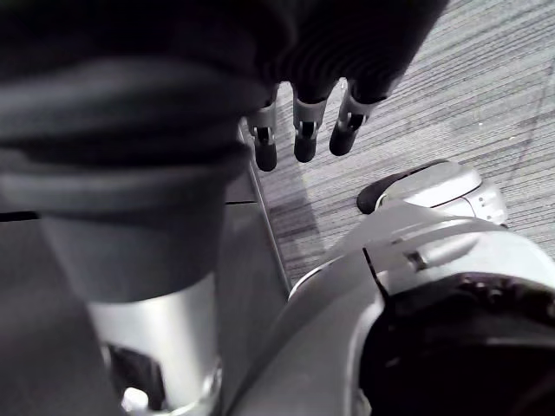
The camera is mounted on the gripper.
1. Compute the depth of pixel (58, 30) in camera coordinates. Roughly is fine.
Approx. 4 centimetres
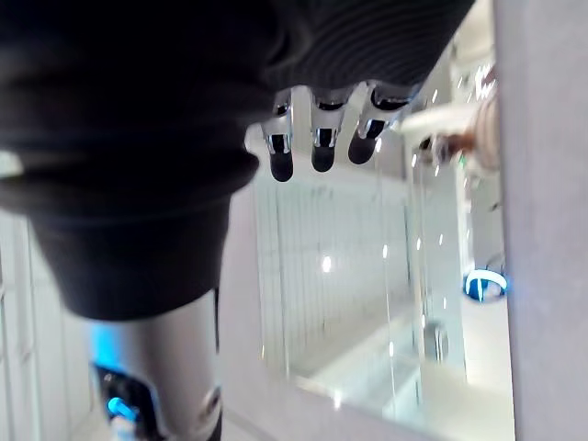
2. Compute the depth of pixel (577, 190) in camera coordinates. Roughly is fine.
Approx. 44 centimetres
